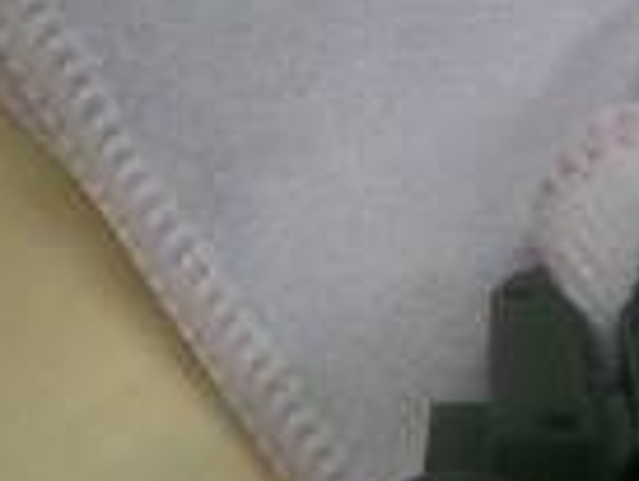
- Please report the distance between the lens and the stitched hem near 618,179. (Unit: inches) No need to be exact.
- Approximately 4 inches
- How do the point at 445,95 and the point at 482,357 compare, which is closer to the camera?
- The point at 482,357
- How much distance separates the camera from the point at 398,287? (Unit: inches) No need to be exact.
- Approximately 4 inches
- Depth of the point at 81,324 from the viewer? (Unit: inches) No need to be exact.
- Approximately 4 inches
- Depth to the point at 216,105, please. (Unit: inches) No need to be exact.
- Approximately 4 inches
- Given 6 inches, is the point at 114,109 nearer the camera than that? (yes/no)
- Yes
